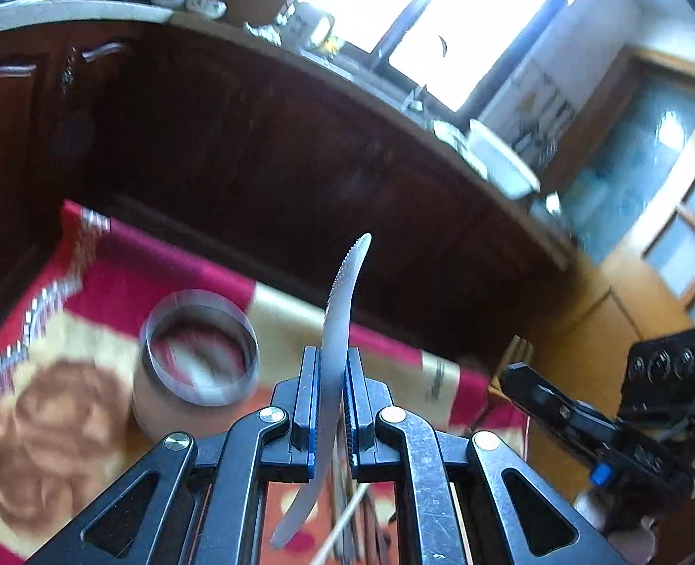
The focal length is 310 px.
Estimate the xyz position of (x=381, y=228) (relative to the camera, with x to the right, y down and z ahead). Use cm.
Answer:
(11.6, -18.5, 103.3)

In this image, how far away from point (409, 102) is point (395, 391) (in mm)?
1148

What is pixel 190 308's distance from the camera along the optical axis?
0.646 feet

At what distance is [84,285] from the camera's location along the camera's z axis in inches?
10.15

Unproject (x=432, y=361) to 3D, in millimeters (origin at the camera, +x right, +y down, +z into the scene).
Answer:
(131, 121, 445)

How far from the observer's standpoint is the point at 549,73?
3.391 feet

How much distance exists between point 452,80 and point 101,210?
1.654 metres

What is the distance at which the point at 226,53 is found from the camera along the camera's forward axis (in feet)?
2.118

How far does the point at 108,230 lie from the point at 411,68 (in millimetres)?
1441

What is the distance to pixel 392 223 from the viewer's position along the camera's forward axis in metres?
1.020

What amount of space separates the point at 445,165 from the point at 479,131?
0.951ft

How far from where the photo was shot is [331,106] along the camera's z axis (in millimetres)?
775

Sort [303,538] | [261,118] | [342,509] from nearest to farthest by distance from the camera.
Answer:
[303,538]
[342,509]
[261,118]

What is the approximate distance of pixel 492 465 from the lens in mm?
61

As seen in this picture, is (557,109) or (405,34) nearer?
(405,34)

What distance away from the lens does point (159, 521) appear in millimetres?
38

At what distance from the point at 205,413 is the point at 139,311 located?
17.8cm

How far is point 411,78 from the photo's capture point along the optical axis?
120.2 centimetres

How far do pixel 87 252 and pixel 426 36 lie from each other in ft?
4.251

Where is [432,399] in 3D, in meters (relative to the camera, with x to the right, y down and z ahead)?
(0.130, 0.176, 0.426)

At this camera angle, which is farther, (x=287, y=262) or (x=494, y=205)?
(x=287, y=262)

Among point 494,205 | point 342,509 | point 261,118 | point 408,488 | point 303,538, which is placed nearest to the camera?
point 408,488

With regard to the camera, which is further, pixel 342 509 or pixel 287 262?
pixel 287 262
